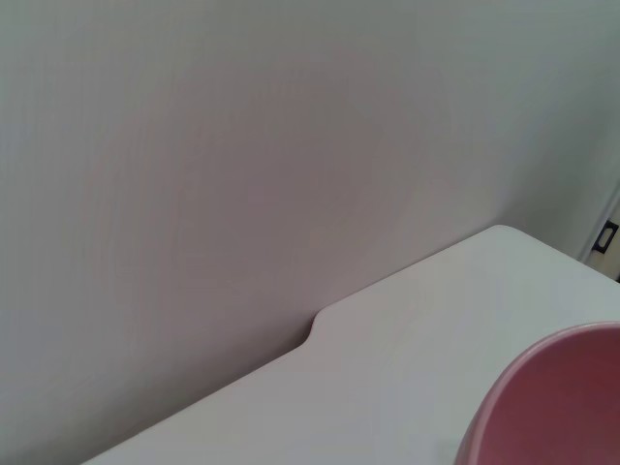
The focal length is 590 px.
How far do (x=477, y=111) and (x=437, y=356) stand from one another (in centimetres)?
24.2

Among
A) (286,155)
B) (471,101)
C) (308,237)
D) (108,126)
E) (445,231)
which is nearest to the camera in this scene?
(108,126)

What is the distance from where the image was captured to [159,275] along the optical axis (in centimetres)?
36.8

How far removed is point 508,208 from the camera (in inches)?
31.54

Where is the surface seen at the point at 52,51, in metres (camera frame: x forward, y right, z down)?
(0.255, -0.107, -0.078)

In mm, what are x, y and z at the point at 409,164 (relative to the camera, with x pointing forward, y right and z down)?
(535, 96, -64)

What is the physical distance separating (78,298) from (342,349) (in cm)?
24.5

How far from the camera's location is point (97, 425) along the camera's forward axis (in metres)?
0.394

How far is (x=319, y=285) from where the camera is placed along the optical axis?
0.524m

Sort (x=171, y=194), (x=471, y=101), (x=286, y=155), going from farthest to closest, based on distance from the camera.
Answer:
(x=471, y=101) → (x=286, y=155) → (x=171, y=194)

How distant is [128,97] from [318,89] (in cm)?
14.1

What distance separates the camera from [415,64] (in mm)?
461

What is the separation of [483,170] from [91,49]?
0.503 m

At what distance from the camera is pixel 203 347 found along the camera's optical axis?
0.441 m

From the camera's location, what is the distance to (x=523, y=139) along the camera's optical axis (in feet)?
2.334

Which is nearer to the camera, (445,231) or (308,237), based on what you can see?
(308,237)

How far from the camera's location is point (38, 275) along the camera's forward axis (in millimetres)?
304

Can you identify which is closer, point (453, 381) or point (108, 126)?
point (108, 126)

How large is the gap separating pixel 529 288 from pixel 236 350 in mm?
364

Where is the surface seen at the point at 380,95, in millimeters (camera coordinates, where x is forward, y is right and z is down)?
(448, 58, -106)

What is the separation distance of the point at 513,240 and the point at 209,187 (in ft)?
1.714

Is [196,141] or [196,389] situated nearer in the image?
[196,141]

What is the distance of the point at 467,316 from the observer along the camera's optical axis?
1.945 feet
